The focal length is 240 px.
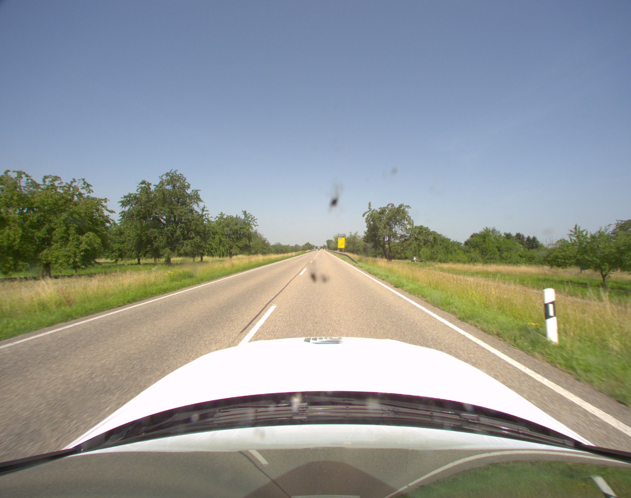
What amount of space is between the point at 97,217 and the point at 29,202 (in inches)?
177

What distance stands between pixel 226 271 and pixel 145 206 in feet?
57.2

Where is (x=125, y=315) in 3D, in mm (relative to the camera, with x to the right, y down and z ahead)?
(-4496, 1544, 5465)

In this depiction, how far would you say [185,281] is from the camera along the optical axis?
1058 centimetres

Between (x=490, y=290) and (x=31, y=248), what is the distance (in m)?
25.1

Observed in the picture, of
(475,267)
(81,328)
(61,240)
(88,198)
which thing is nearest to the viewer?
(81,328)

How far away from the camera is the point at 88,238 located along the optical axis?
16.4 metres

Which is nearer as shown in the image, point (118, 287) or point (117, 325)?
point (117, 325)

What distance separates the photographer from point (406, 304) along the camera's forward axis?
6391mm

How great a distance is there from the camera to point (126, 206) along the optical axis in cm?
2548

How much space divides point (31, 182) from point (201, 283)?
1532cm

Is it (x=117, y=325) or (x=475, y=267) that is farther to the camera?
(x=475, y=267)

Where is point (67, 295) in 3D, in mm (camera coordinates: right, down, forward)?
(-7939, 1492, 7414)

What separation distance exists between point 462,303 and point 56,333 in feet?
29.9

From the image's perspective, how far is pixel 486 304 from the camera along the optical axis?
23.3 ft

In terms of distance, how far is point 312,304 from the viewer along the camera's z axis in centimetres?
636

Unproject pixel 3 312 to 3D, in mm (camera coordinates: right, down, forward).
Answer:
(-7712, 1562, 5747)

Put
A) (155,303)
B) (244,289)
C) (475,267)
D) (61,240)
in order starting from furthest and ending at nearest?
(475,267) > (61,240) > (244,289) > (155,303)

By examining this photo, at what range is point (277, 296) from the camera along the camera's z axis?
751 centimetres

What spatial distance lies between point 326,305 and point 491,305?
16.3ft

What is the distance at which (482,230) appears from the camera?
76.5 meters

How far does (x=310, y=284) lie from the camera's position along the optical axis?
9.97 metres

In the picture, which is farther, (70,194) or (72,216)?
(70,194)
